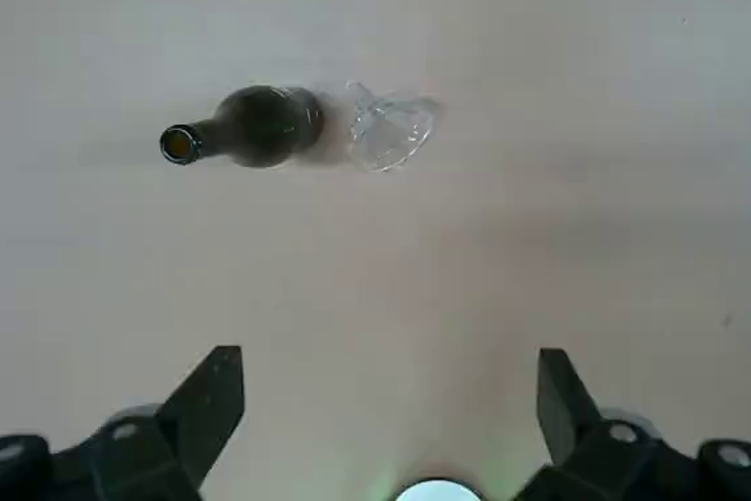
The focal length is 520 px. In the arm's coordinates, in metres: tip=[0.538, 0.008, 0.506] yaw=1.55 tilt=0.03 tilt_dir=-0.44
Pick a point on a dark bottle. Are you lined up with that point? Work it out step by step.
Dark bottle: at (264, 123)
Where the gripper would land: (426, 167)
Error right in the picture ≈ -0.152 m
Error up in the picture ≈ 0.061 m
Picture right, in the arm's axes = (cos(yaw), sin(yaw)) = (cos(1.55), sin(1.55)) = (0.021, 1.000)
Picture up, in the arm's axes = (-sin(yaw), cos(yaw)) = (-1.000, 0.021)
Move = error right × picture right + error up × picture up = -0.152 × (0.021, 1.000) + 0.061 × (-1.000, 0.021) = (-0.064, -0.151) m
Goal = tip + move = (0.538, 0.008) + (-0.064, -0.151) = (0.474, -0.143) m
Distance to move = √((-0.064)² + (-0.151)²) = 0.164 m
Lined up (within 0.02 m)? 0.164 ≥ 0.02, so no
